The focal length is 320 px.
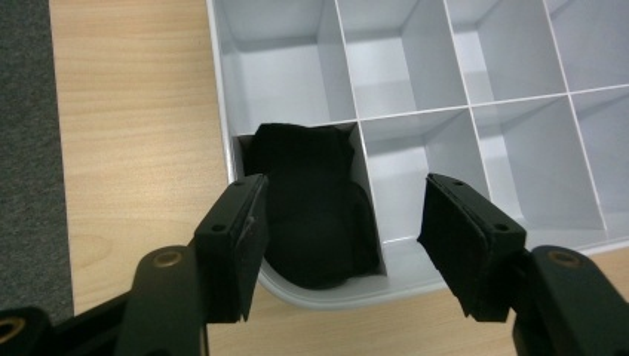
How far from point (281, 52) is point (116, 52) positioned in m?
0.10

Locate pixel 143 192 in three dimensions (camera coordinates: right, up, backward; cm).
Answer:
(-10.2, -0.9, -19.1)

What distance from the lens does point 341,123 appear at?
157 millimetres

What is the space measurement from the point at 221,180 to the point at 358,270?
10.1cm

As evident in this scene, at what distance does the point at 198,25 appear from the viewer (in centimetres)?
20.9

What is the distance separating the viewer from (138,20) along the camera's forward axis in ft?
0.67

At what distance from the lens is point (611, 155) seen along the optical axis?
21.6 centimetres

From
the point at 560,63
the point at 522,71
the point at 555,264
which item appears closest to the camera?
the point at 555,264

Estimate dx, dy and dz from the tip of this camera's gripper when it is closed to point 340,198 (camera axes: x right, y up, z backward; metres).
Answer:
(0.002, -0.003, -0.040)

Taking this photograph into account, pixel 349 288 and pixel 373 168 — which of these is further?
pixel 373 168

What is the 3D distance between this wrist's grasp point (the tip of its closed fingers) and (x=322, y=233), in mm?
37

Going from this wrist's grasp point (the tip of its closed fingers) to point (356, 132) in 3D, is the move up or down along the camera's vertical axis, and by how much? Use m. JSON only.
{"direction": "up", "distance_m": 0.029}

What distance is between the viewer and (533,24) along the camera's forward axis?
0.631 feet

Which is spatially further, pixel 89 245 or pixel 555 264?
pixel 89 245

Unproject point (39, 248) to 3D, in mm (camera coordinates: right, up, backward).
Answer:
(-641, -166, -745)

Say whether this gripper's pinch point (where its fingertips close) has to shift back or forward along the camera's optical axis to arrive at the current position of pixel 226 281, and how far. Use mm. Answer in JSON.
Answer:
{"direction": "back", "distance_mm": 43}

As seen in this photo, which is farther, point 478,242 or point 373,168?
point 373,168

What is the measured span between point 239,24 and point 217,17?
0.05 metres

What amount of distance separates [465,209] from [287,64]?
0.552 ft

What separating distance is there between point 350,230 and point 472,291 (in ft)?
0.24

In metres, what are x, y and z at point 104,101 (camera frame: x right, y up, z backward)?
(-0.127, 0.046, -0.195)

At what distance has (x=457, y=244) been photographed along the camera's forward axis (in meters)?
0.08

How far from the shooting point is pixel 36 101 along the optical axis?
0.79 m

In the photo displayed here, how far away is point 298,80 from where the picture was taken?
21.4 cm

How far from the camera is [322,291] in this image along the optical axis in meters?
0.14

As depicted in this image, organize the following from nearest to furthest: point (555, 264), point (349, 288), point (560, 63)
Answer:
point (555, 264)
point (349, 288)
point (560, 63)

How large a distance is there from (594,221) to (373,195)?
0.411 feet
